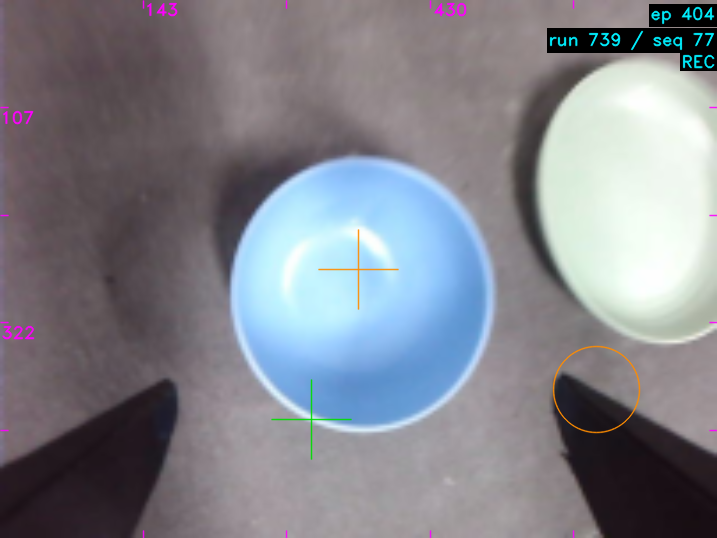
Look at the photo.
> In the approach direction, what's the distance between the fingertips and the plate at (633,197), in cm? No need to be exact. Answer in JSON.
{"result_cm": 26}
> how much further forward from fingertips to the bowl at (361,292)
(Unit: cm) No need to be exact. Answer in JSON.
{"result_cm": 18}
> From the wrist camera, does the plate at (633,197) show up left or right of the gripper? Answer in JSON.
{"result": "right"}
